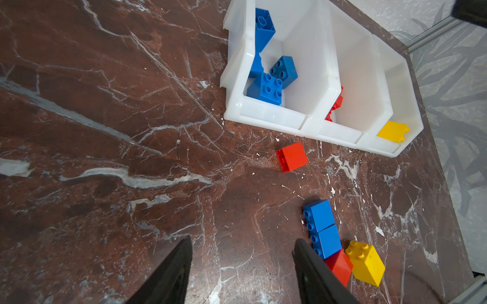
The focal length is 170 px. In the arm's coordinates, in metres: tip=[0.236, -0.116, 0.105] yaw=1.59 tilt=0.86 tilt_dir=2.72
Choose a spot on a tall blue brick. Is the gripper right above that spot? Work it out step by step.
Tall blue brick: at (318, 214)
Spot straight below the gripper: (198, 229)
Error right in the picture ≈ 0.159 m
Error up in the picture ≈ 0.009 m
Picture right, in the arm's axes = (cos(yaw), sin(yaw)) = (cos(1.59), sin(1.59)) = (-0.019, 1.000)
Picture up, in the arm's axes = (-sin(yaw), cos(yaw)) = (-1.000, -0.019)
Move = error right × picture right + error up × picture up = 0.159 × (-0.019, 1.000) + 0.009 × (-1.000, -0.019) = (-0.012, 0.159) m
Target = tip + move = (0.236, -0.116) + (-0.012, 0.159) = (0.224, 0.043) m
Distance to move = √((-0.012)² + 0.159²) = 0.159 m
Lined up (within 0.02 m)? 0.159 ≥ 0.02, so no
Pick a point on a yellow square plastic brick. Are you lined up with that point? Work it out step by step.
Yellow square plastic brick: at (369, 268)
Spot straight below the gripper: (198, 229)
Error right in the picture ≈ 0.229 m
Error up in the picture ≈ -0.057 m
Picture right, in the arm's axes = (cos(yaw), sin(yaw)) = (cos(1.59), sin(1.59)) = (-0.019, 1.000)
Picture up, in the arm's axes = (-sin(yaw), cos(yaw)) = (-1.000, -0.019)
Move = error right × picture right + error up × picture up = 0.229 × (-0.019, 1.000) + (-0.057) × (-1.000, -0.019) = (0.053, 0.230) m
Target = tip + move = (0.236, -0.116) + (0.053, 0.230) = (0.289, 0.114) m
Distance to move = √(0.053² + 0.230²) = 0.236 m
Lined up (within 0.02 m)? 0.236 ≥ 0.02, so no
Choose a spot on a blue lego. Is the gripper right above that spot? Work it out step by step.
Blue lego: at (283, 71)
Spot straight below the gripper: (198, 229)
Error right in the picture ≈ 0.098 m
Error up in the picture ≈ 0.192 m
Picture right, in the arm's axes = (cos(yaw), sin(yaw)) = (cos(1.59), sin(1.59)) = (-0.019, 1.000)
Picture up, in the arm's axes = (-sin(yaw), cos(yaw)) = (-1.000, -0.019)
Move = error right × picture right + error up × picture up = 0.098 × (-0.019, 1.000) + 0.192 × (-1.000, -0.019) = (-0.194, 0.094) m
Target = tip + move = (0.236, -0.116) + (-0.194, 0.094) = (0.042, -0.022) m
Distance to move = √((-0.194)² + 0.094²) = 0.216 m
Lined up (within 0.02 m)? 0.216 ≥ 0.02, so no
